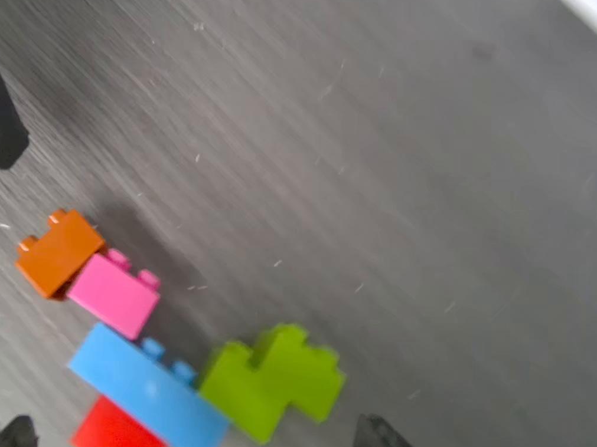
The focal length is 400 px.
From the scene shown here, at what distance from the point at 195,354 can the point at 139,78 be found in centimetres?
14.1

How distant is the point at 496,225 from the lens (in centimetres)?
25.5

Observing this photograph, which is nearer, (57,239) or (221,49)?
(57,239)

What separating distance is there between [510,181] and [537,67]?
0.086 metres

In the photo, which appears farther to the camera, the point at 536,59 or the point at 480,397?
the point at 536,59

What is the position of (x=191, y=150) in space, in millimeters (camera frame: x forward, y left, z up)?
(205, 59, 37)

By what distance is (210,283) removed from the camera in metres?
0.193

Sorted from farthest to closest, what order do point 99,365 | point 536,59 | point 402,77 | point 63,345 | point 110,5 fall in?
1. point 536,59
2. point 402,77
3. point 110,5
4. point 63,345
5. point 99,365

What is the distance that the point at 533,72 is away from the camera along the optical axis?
29.6 centimetres

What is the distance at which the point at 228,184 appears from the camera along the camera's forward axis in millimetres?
207

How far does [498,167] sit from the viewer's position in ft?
0.872

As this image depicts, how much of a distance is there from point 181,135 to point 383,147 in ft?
0.381

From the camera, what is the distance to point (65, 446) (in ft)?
0.514

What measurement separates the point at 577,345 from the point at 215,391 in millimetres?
202

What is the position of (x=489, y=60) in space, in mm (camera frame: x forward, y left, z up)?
(287, -118, 99)

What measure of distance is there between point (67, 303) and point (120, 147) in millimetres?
78

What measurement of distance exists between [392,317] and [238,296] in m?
0.080

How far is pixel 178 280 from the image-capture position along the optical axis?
187mm

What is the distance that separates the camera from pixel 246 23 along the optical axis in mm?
235

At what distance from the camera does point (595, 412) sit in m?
0.245

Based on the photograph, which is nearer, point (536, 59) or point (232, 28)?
point (232, 28)

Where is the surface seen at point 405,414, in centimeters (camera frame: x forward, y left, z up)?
(21.0, -4.8, -8.5)

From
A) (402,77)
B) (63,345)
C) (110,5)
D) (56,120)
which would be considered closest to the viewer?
(63,345)
